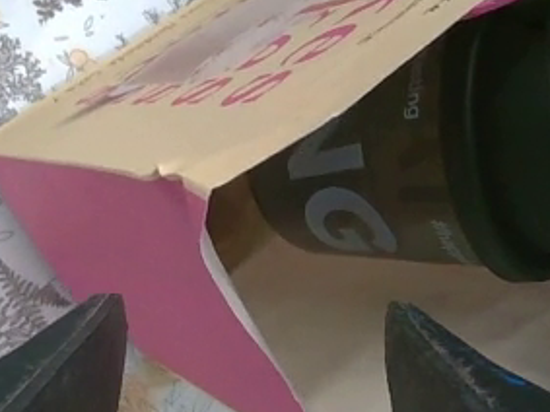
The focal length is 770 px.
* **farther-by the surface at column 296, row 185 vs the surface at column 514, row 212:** 0.042 metres.
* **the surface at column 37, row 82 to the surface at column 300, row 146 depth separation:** 0.169 metres.
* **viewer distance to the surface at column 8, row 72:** 0.406 metres.
